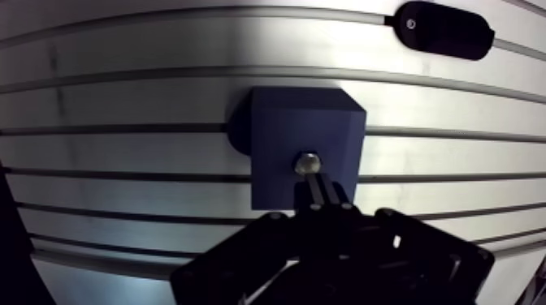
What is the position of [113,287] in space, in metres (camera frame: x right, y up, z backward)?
(-0.191, -0.171, -0.345)

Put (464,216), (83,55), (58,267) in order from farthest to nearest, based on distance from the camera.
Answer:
(58,267) > (464,216) > (83,55)

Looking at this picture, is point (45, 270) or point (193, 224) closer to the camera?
point (193, 224)

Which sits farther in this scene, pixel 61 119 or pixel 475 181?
pixel 475 181

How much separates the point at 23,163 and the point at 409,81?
420 mm

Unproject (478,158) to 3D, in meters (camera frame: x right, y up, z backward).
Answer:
(0.236, -0.003, -0.280)

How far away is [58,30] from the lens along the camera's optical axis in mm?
232

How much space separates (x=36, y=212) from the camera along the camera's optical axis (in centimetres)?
31.5

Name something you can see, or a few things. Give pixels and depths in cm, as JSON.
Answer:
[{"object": "blue block", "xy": [280, 130], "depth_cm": 19.6}, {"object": "black oblong holder", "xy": [443, 30], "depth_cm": 21.1}]

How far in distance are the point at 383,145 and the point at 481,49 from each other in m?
0.135

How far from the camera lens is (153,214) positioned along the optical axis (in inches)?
12.13

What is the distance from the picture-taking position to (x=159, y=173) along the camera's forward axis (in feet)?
0.947

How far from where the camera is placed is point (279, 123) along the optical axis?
0.194 meters

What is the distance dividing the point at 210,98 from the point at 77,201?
0.645ft

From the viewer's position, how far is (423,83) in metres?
0.256

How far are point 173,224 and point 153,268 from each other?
0.076m

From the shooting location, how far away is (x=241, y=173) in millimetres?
287

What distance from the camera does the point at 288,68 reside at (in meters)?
0.252
